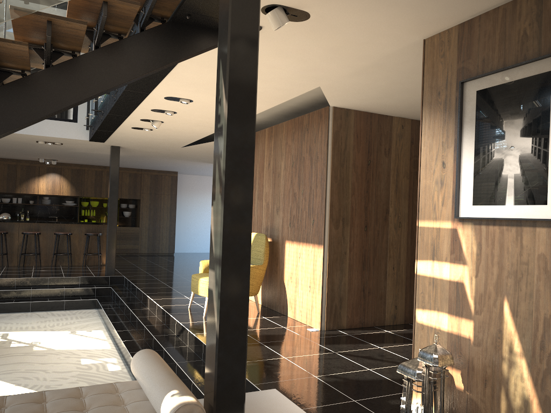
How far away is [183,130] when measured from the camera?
7820mm

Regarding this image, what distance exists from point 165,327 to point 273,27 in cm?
446

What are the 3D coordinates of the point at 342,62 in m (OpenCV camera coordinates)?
(0.58, -1.30, 4.12)

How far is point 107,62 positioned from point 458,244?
103 inches

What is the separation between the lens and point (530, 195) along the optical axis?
2.68m

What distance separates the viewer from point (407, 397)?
317 centimetres

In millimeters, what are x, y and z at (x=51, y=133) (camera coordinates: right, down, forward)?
(-4221, -1510, 9008)

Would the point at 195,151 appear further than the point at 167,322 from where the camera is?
Yes

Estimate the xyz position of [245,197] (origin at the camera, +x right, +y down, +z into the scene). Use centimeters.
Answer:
(-16, -9, 255)

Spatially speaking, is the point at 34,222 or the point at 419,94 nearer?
the point at 419,94

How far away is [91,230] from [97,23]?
9360 millimetres

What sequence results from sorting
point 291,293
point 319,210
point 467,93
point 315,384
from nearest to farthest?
point 467,93
point 315,384
point 319,210
point 291,293

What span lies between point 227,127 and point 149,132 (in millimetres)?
5973

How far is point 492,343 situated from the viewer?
2903mm

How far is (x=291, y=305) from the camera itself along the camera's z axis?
6.35 metres

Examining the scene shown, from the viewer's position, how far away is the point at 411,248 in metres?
6.28

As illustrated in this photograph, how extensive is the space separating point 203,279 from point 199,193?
10.7 m

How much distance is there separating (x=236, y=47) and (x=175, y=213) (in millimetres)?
13275

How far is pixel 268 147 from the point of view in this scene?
23.7 feet

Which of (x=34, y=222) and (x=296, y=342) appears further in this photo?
(x=34, y=222)

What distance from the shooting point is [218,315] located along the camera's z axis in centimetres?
249

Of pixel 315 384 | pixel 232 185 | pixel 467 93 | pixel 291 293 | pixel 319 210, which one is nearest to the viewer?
pixel 232 185

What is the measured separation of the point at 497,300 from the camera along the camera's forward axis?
2876 mm
